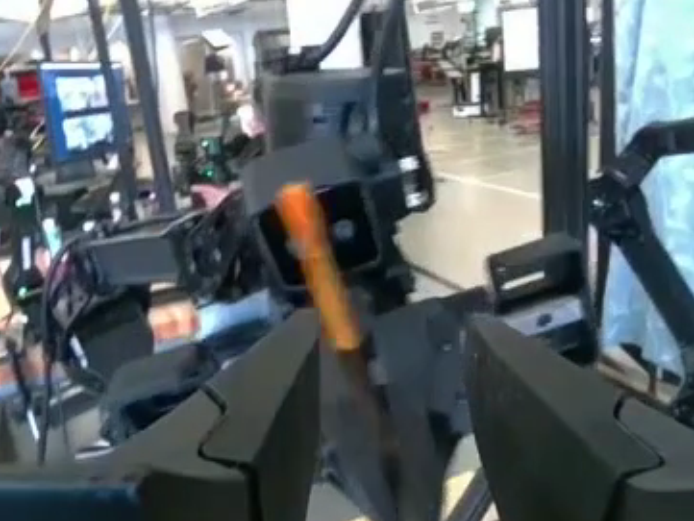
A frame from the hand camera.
(1) my fingertips and the brush at (322, 285), less than 90 mm apart?
Solution: No
